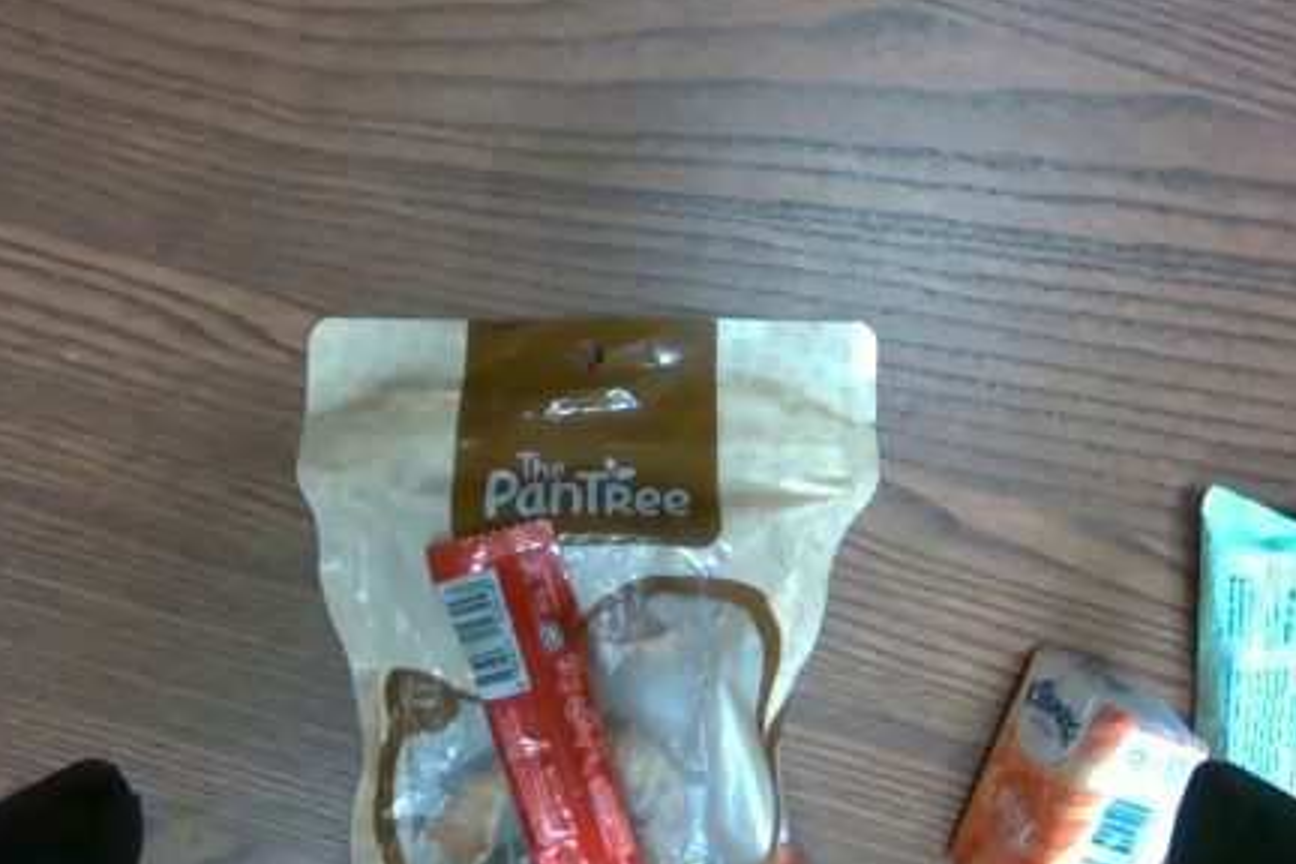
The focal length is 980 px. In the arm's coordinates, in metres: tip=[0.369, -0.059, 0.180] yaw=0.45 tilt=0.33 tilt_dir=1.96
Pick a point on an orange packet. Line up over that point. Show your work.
Orange packet: at (1060, 847)
Going straight down, the gripper lands at: (624, 522)
Offset right in the image ≈ 0.110 m
Offset up in the image ≈ -0.079 m
Image right, in the arm's axes = (cos(yaw), sin(yaw)) = (cos(0.45), sin(0.45)) = (0.900, 0.435)
Image up, in the arm's axes = (-sin(yaw), cos(yaw)) = (-0.435, 0.900)
Move = offset right × image right + offset up × image up = 0.110 × (0.900, 0.435) + (-0.079) × (-0.435, 0.900) = (0.133, -0.023) m
Target = tip + move = (0.369, -0.059) + (0.133, -0.023) = (0.502, -0.082) m
Distance to move = √(0.133² + (-0.023)²) = 0.135 m
Lined up to begin with (within 0.02 m)? 0.135 ≥ 0.02, so no
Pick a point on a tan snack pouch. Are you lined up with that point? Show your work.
Tan snack pouch: at (673, 436)
Going straight down, the gripper lands at: (624, 522)
Offset right in the image ≈ 0.014 m
Offset up in the image ≈ 0.021 m
Image right, in the arm's axes = (cos(yaw), sin(yaw)) = (cos(0.45), sin(0.45)) = (0.900, 0.435)
Image up, in the arm's axes = (-sin(yaw), cos(yaw)) = (-0.435, 0.900)
Move = offset right × image right + offset up × image up = 0.014 × (0.900, 0.435) + 0.021 × (-0.435, 0.900) = (0.003, 0.025) m
Target = tip + move = (0.369, -0.059) + (0.003, 0.025) = (0.372, -0.034) m
Distance to move = √(0.003² + 0.025²) = 0.025 m
Lined up (within 0.02 m)? 0.025 ≥ 0.02, so no
